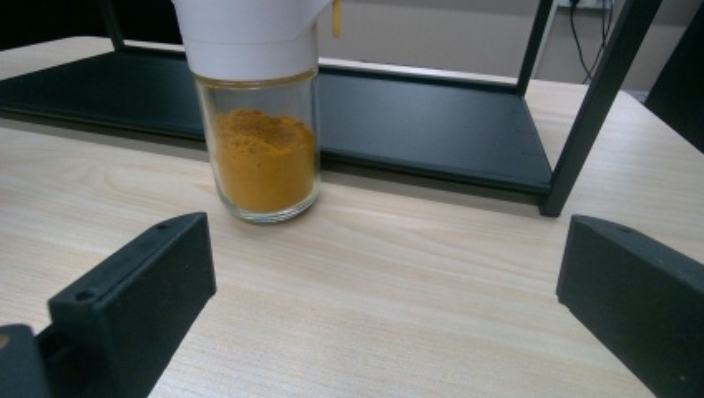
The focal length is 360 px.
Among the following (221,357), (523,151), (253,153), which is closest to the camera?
(221,357)

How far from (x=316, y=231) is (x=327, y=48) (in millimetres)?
1606

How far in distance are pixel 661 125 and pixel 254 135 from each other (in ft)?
1.30

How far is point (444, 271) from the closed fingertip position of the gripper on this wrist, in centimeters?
7.4

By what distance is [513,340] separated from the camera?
0.14 meters

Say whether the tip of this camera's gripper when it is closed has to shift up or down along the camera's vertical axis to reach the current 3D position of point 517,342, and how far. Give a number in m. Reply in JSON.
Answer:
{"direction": "down", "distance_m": 0.050}

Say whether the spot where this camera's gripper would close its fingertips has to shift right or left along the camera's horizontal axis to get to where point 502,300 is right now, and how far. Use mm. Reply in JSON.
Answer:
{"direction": "right", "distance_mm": 57}

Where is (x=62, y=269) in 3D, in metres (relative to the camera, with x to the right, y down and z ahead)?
(-0.133, 0.032, 0.164)

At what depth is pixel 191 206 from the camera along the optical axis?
0.661 ft

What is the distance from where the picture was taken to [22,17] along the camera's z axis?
87.7 centimetres

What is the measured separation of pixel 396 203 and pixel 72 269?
6.44 inches

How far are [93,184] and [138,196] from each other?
1.37 inches

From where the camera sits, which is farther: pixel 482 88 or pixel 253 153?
pixel 482 88

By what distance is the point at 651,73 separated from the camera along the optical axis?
1345 mm

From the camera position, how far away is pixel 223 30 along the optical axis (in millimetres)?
132

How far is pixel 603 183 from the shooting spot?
0.823ft

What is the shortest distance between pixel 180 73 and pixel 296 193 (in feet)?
0.93

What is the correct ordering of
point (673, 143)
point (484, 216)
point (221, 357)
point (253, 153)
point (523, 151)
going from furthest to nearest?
point (673, 143) > point (523, 151) > point (484, 216) > point (253, 153) > point (221, 357)

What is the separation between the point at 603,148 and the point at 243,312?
0.31 meters

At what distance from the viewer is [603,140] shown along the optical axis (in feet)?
1.02

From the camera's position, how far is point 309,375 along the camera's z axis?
0.420ft

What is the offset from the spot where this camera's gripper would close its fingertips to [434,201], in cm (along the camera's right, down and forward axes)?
(4.0, -0.5, 10.2)

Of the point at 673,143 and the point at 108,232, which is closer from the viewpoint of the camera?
the point at 108,232

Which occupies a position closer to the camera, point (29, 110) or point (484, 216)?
point (484, 216)

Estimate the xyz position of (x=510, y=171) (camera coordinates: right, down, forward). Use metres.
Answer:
(0.100, -0.018, 0.228)

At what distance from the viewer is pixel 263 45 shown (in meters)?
0.14

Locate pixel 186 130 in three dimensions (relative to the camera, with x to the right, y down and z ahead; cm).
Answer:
(-11.8, -5.0, 25.8)
